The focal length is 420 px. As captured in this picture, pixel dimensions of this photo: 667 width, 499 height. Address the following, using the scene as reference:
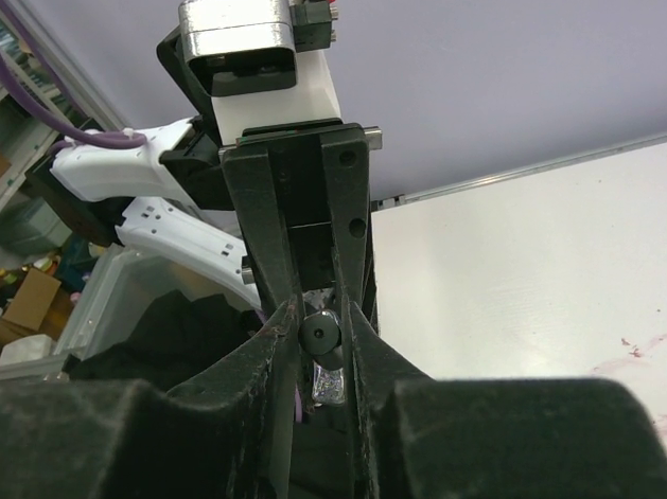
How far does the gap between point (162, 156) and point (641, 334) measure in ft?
1.699

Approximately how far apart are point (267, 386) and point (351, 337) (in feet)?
0.108

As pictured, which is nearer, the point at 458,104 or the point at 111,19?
the point at 111,19

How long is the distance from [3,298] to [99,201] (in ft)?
5.613

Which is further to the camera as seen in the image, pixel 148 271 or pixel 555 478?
pixel 148 271

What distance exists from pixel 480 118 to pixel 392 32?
0.197 m

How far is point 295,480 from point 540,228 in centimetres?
45.7

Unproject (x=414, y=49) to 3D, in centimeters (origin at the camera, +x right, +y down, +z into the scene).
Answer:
(11.1, -27.7, 57.3)

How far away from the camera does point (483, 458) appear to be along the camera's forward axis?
0.030 metres

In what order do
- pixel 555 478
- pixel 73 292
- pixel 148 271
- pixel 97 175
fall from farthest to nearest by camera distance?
pixel 73 292
pixel 148 271
pixel 97 175
pixel 555 478

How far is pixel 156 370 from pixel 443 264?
0.436 metres

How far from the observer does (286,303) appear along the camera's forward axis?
142 mm

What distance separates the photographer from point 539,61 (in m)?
0.583

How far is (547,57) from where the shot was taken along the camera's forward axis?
577mm

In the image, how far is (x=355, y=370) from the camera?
85 mm

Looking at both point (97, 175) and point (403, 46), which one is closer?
point (97, 175)

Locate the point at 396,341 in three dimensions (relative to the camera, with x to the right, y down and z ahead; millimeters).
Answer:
(83, 122, 550)

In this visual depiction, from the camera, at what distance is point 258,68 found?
17.1cm

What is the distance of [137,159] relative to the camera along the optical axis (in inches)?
14.06

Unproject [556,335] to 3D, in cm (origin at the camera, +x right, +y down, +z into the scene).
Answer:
(26.2, 10.1, 48.3)

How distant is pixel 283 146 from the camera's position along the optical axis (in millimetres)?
193

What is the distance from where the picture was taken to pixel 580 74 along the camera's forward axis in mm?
594

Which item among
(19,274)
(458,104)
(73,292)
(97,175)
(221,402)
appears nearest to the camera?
(221,402)
